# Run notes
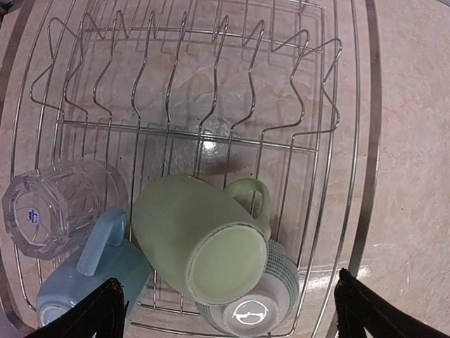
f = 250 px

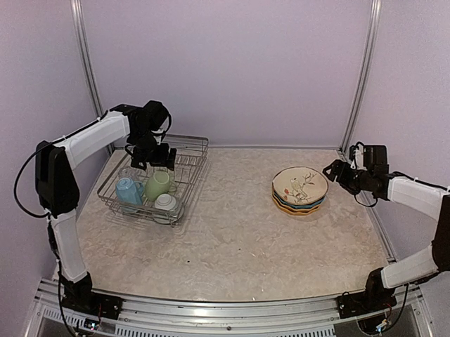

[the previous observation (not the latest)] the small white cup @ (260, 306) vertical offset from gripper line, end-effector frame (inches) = 3.6 down
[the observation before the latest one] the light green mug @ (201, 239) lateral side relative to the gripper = left
